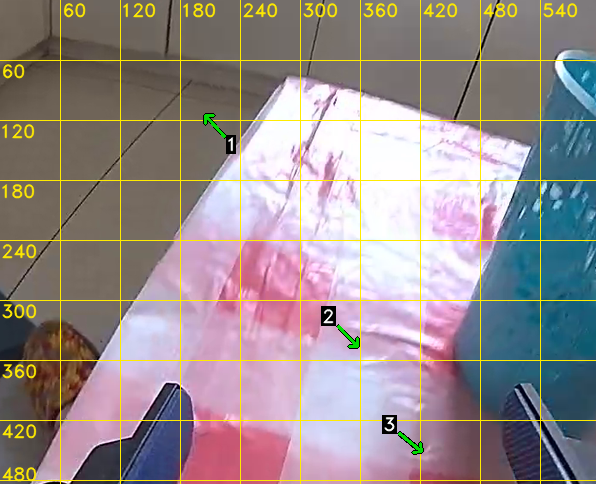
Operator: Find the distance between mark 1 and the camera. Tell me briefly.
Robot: Looks like 48.5 in.
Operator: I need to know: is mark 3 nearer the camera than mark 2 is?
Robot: yes
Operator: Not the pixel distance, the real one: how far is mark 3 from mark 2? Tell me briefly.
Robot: Approximately 2.5 in.
